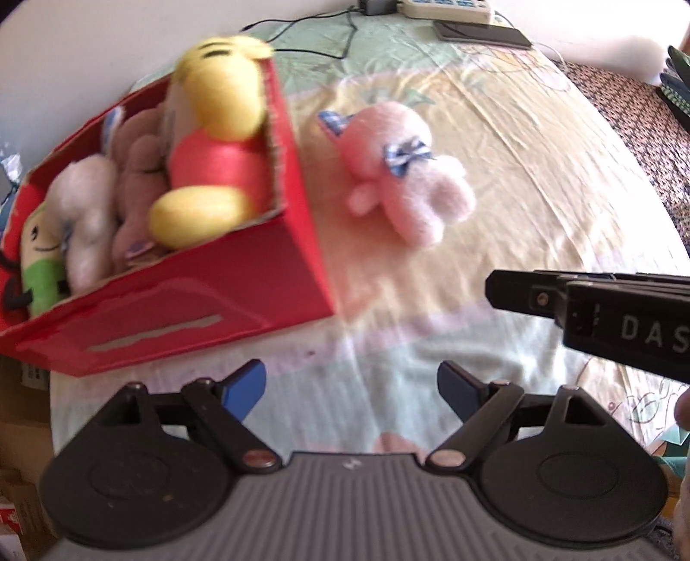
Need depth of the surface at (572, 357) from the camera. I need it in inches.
Maybe 8.5 in.
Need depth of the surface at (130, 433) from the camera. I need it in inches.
Maybe 2.2 in.
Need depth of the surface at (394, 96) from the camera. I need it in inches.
Maybe 13.0 in.
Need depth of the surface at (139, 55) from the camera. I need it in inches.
Maybe 15.5 in.
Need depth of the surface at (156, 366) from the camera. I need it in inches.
Maybe 9.7 in.
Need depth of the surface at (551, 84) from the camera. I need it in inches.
Maybe 12.8 in.
